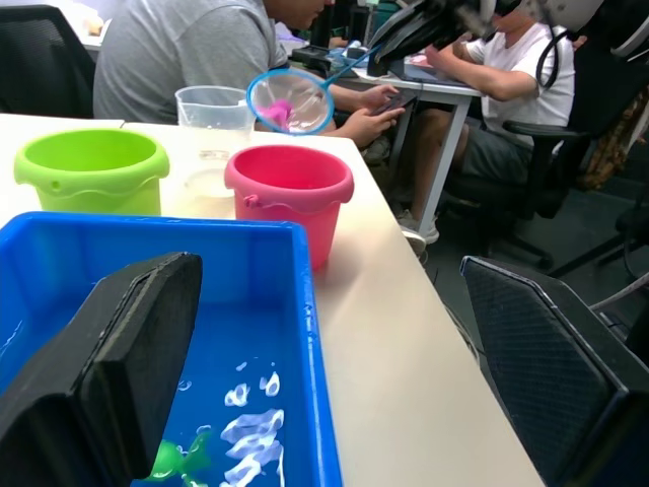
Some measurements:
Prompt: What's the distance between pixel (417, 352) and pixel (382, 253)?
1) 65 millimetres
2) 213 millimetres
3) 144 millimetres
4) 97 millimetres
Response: 3

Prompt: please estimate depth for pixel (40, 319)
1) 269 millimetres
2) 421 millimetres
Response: 1

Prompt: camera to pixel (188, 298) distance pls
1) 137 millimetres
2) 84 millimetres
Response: 2

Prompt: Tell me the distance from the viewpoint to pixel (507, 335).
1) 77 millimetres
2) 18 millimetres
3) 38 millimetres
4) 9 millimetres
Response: 1

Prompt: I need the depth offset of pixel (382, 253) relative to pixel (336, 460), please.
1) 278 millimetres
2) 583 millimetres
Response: 1

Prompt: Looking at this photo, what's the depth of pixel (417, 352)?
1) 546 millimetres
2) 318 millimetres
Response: 2

